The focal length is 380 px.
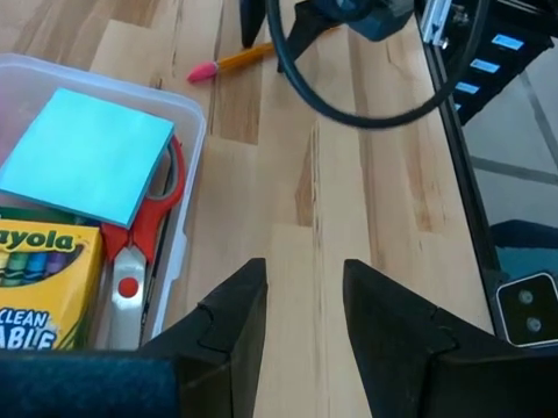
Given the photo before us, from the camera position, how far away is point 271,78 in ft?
1.06

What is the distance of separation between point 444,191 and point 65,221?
280 millimetres

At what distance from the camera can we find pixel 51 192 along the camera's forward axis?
0.20 metres

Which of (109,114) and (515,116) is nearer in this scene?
(109,114)

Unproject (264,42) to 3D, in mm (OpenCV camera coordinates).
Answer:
(-13, -153, 345)

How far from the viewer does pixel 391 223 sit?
285 millimetres

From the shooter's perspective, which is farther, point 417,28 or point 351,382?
point 417,28

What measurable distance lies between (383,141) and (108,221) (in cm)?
22.9

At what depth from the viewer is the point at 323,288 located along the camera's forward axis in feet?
0.80

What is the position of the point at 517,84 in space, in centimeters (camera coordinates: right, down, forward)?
(132.4, -69.2, 207.8)

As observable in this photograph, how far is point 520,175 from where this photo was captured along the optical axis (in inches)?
66.99

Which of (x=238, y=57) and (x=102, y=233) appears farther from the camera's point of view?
(x=238, y=57)

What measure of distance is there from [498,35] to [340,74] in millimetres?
306

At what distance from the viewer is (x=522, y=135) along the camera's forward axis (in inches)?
73.19

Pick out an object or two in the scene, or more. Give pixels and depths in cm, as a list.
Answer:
- light-blue notepad (88,157): 21.1 cm
- red-handled scissors (141,232): 20.7 cm

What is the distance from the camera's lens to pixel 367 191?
0.964 feet

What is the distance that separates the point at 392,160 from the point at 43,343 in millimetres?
271

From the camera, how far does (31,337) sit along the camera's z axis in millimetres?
158
